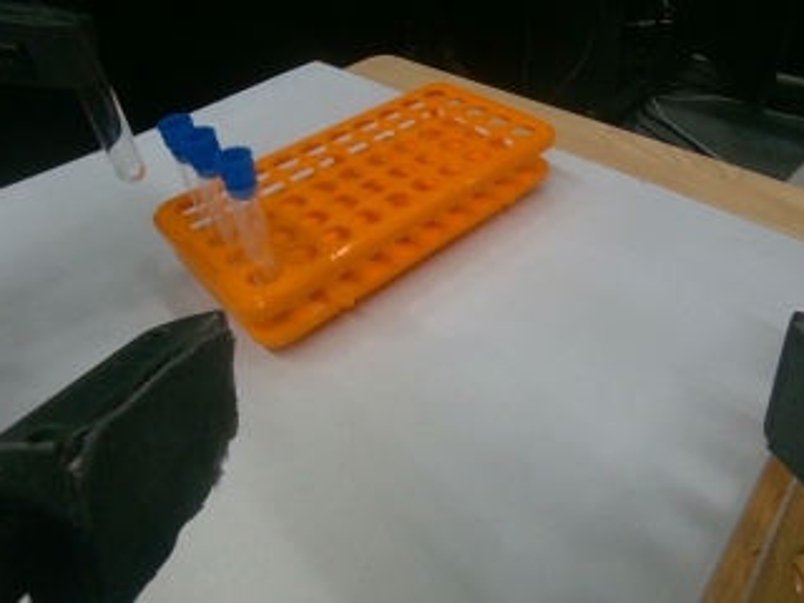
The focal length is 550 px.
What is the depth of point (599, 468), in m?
0.246
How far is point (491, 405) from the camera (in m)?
0.274
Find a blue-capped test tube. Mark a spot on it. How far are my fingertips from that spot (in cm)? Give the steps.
Where the fingertips would meet: at (487, 332), depth ≈ 11.2 cm
Blue-capped test tube: at (234, 162), depth ≈ 23.2 cm
Forward = object depth - fingertip depth = 23.2 - 11.2 = 12.0 cm
Right of the fingertips ≈ -9.8 cm
Down from the fingertips ≈ -6.6 cm
Total distance = √(forward² + right² + down²) = √(12.0² + (-9.8)² + (-6.6)²) = 16.8 cm
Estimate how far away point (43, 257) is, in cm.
38.1
